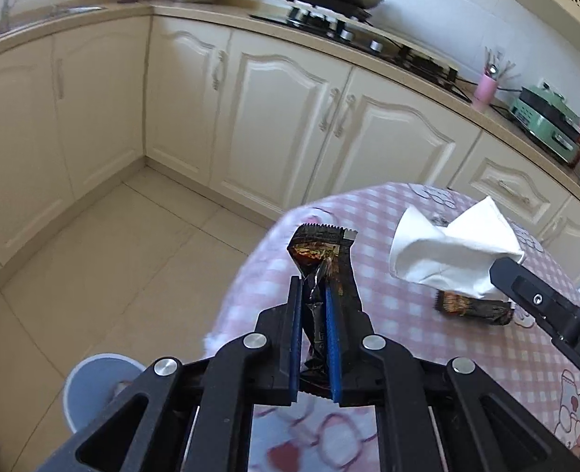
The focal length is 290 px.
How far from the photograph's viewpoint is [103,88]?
795 millimetres

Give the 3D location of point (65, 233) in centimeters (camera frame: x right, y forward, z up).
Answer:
(-91.1, 91.4, -1.2)

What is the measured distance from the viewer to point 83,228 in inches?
37.94

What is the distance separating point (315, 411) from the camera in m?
0.151

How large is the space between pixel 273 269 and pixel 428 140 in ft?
2.332

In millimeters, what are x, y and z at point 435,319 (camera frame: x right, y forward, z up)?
(123, 220, -74)

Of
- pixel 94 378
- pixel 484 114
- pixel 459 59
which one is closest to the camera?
pixel 94 378

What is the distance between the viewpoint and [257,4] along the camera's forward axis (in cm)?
109.8

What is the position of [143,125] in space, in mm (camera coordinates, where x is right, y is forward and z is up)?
(-677, 1126, 481)

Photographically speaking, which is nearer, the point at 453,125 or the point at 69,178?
the point at 453,125

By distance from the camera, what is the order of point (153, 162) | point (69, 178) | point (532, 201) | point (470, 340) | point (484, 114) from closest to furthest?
point (470, 340) → point (484, 114) → point (532, 201) → point (69, 178) → point (153, 162)

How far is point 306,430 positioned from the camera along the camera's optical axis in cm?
14.2

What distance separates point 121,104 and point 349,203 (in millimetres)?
1090

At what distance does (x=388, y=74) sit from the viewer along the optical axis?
657 millimetres

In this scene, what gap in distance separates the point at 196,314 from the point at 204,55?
867 millimetres

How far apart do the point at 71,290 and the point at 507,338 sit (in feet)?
3.740

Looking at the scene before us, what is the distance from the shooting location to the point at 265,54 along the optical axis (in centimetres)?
75.3

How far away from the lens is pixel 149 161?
1270 millimetres

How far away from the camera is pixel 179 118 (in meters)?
1.033

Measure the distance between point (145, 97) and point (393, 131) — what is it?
3.304 feet

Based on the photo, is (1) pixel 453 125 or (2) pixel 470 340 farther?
(1) pixel 453 125

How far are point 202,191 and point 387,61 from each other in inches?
36.05

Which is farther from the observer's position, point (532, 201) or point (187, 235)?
point (187, 235)
